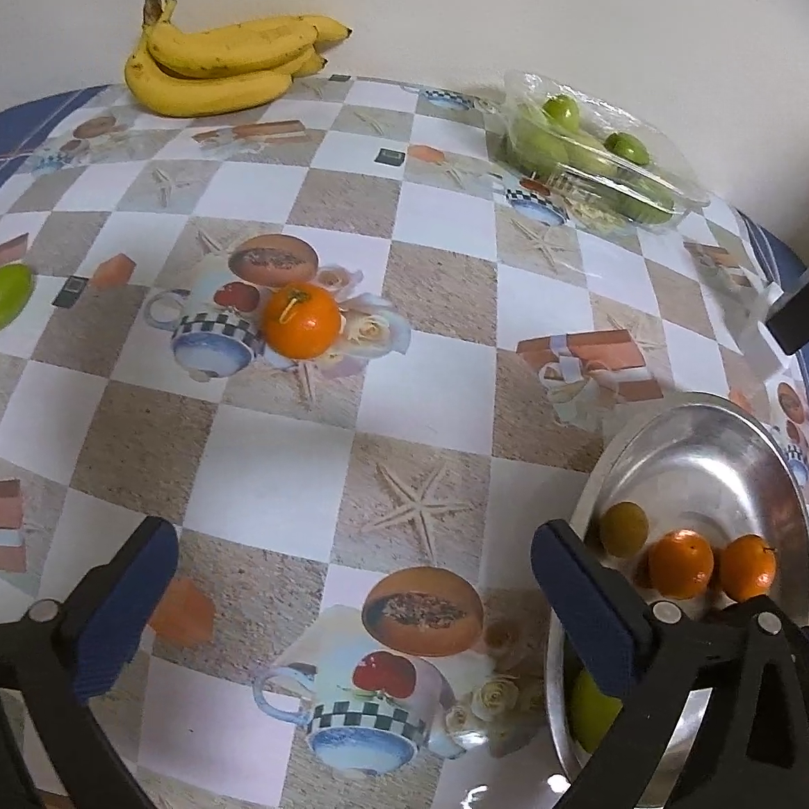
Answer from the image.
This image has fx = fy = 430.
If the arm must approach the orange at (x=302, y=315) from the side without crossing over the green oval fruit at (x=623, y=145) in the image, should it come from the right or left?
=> Left.
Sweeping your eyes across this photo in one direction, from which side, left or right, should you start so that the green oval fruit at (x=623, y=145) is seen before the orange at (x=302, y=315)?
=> Right.
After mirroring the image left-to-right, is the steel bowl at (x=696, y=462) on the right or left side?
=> Left.
